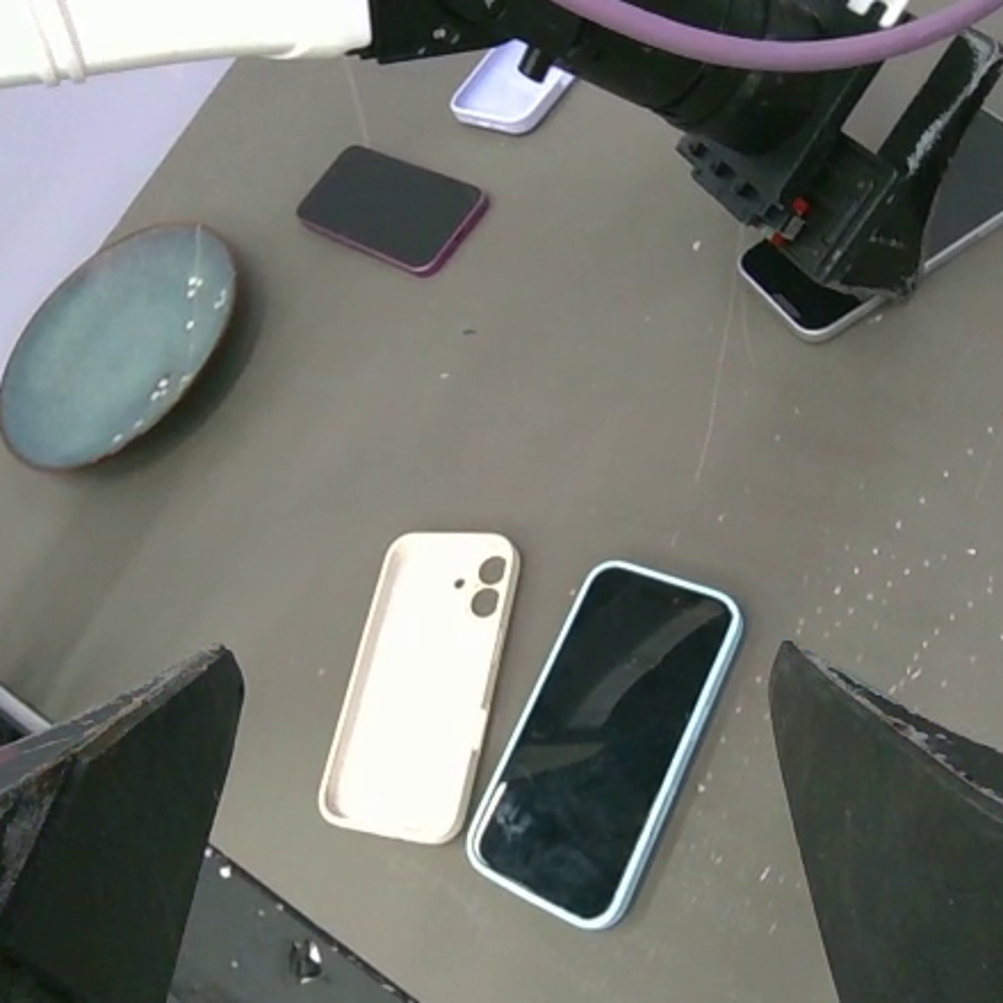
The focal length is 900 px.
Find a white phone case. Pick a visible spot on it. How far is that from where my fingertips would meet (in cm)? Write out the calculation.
Where the fingertips would meet: pixel (503, 669), depth ~ 14.9 cm
White phone case: pixel (418, 700), depth ~ 43.9 cm
Ahead = object depth - fingertip depth = 43.9 - 14.9 = 29.0 cm
Right of the fingertips ~ -4.9 cm
Down from the fingertips ~ 5.5 cm
Straight-line distance = sqrt(ahead**2 + right**2 + down**2) = sqrt(29.0**2 + (-4.9)**2 + 5.5**2) = 29.9 cm
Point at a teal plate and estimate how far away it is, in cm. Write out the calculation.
Position in the image: (119, 345)
Edge pixels: (11, 451), (221, 242)
Size in pixels = sqrt((221 - 11)**2 + (451 - 242)**2) = 296 px
Actual size ~ 20.8 cm
Depth = focal length * actual size / size in pixels = 900 * 20.8 / 296 = 63.2 cm
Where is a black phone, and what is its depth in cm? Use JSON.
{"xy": [999, 174], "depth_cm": 43.1}
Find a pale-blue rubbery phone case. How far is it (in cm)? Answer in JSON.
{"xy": [712, 689], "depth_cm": 37.5}
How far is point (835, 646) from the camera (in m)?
0.37
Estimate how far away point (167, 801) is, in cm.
12.0
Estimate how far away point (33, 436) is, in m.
0.62
